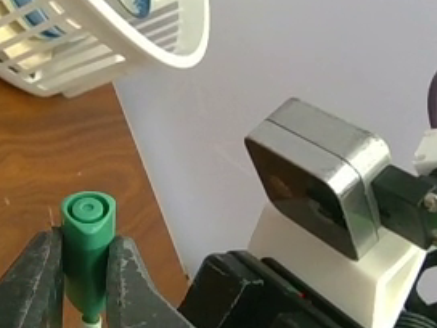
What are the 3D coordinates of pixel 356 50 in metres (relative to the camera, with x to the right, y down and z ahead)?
(0.159, -0.134, 0.768)

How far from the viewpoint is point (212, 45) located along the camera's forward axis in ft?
2.72

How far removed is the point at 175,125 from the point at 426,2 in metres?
0.34

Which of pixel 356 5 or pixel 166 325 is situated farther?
pixel 356 5

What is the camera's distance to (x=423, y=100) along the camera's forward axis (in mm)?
747

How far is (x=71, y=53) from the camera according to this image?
1.852 ft

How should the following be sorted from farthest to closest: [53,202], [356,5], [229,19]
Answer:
[229,19], [356,5], [53,202]

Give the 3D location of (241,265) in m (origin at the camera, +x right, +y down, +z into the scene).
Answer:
(0.007, 0.035, 0.221)

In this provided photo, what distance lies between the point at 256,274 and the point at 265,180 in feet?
0.10

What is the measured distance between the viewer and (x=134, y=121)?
880 mm

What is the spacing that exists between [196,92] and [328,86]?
173mm

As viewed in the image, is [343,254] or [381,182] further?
[343,254]

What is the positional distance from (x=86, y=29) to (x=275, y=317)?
14.38 inches

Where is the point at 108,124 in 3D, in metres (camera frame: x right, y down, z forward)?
(-0.135, -0.048, 0.759)

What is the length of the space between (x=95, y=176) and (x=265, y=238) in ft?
1.58

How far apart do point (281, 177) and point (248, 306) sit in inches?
1.75

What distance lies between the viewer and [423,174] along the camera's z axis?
201 mm

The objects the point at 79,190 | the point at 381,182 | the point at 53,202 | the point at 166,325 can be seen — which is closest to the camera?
the point at 166,325

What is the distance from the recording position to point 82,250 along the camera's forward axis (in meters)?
0.14

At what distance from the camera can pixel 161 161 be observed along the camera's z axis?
34.42 inches

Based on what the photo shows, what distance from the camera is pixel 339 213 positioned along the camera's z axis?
0.641 ft

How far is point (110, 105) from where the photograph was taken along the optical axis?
2.547 feet

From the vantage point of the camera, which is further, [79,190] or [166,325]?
[79,190]
